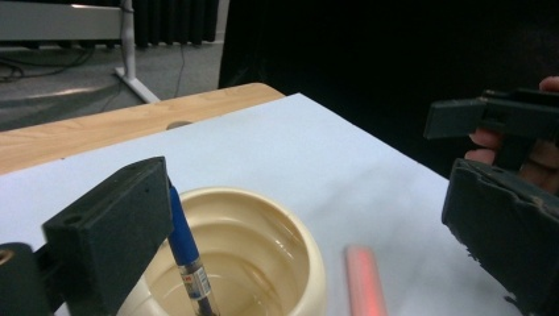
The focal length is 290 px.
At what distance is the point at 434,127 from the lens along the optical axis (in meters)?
0.198

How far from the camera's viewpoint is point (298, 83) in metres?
1.288

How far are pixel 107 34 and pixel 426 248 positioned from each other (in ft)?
5.747

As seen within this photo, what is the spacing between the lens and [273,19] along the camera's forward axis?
50.00 inches

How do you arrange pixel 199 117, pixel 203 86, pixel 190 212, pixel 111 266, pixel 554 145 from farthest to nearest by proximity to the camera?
pixel 203 86 → pixel 199 117 → pixel 554 145 → pixel 190 212 → pixel 111 266

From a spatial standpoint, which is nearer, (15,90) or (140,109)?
(140,109)

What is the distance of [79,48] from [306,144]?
2036mm

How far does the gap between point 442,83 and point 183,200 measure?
40.41 inches

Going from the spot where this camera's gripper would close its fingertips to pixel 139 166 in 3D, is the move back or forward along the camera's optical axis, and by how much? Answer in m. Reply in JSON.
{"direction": "back", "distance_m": 0.036}

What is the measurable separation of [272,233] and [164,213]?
4.26 inches

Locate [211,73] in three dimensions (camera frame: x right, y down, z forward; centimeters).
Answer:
(-49.7, -62.6, 209.1)

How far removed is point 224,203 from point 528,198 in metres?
0.141

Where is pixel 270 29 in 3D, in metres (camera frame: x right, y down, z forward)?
(-0.039, -0.586, 1.297)

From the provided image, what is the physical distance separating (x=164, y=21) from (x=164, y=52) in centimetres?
23.0

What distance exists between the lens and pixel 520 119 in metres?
0.186

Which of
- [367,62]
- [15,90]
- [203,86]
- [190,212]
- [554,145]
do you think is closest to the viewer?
[190,212]

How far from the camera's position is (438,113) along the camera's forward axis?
0.637 feet

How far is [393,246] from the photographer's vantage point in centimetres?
30.1

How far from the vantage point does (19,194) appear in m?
0.240

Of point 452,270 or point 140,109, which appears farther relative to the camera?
point 140,109

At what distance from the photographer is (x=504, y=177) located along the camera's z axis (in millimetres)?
73

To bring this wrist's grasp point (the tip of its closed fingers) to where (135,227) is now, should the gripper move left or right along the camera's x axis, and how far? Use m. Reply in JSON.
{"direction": "left", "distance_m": 0.044}

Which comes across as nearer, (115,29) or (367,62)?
(367,62)

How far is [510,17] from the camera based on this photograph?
2.717 feet

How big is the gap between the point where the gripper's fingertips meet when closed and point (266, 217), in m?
0.072

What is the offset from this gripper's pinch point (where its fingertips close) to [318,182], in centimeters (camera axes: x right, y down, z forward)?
(3.8, 2.2, 24.1)

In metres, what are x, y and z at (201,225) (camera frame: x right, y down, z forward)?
(-0.049, 0.042, 0.177)
